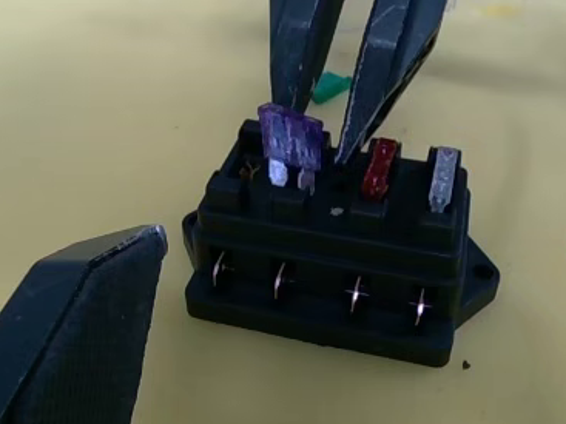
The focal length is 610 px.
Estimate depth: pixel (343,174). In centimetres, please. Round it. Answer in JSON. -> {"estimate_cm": 14}
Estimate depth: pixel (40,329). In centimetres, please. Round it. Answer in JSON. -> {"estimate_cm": 7}
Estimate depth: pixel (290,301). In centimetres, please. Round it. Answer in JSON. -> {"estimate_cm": 15}
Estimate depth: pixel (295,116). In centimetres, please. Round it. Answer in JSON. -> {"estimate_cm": 14}
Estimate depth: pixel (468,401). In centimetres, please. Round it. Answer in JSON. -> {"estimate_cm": 14}
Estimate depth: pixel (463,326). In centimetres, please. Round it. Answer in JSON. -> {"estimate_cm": 15}
